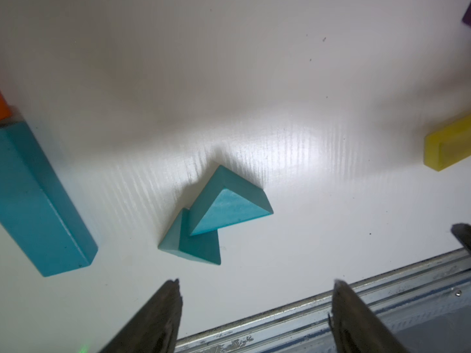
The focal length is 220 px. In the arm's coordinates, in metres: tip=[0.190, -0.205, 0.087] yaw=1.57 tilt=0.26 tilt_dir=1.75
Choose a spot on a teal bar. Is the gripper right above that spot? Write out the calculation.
Teal bar: at (19, 194)
Where the gripper would land: (237, 221)
Error right in the picture ≈ -0.114 m
Error up in the picture ≈ 0.026 m
Picture right, in the arm's axes = (cos(yaw), sin(yaw)) = (cos(1.57), sin(1.57)) = (0.001, 1.000)
Picture up, in the arm's axes = (-sin(yaw), cos(yaw)) = (-1.000, 0.001)
Move = error right × picture right + error up × picture up = -0.114 × (0.001, 1.000) + 0.026 × (-1.000, 0.001) = (-0.026, -0.114) m
New position = tip + move = (0.190, -0.205) + (-0.026, -0.114) = (0.164, -0.319) m
Length of the move = √((-0.026)² + (-0.114)²) = 0.117 m
Lined up (within 0.02 m)? 0.117 ≥ 0.02, so no
